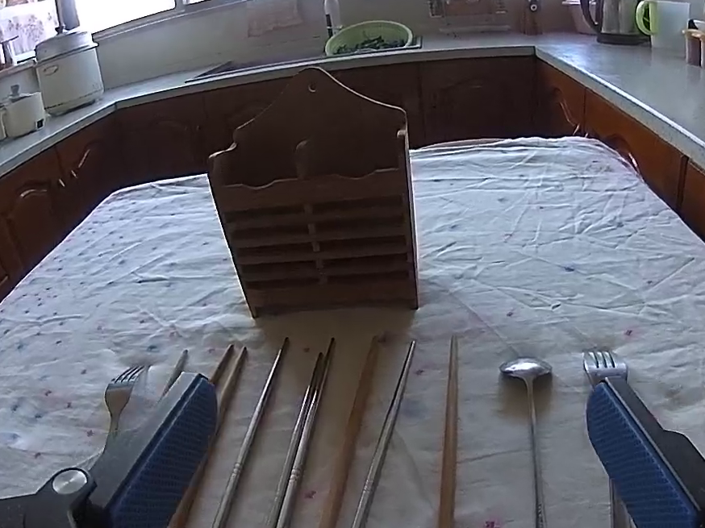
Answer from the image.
Q: How wide does the wooden utensil holder measure?
A: 15.0 centimeters
Q: Find the real distance, not the image one, between the white floral cloth at (550, 251) and the wooden utensil holder at (317, 218).
A: 21.9 centimeters
Q: Which one is less deep in the scene, the wooden utensil holder or the spoon?
A: the spoon
Q: Give the depth of the white floral cloth relative to the camera.
A: 44.6 centimeters
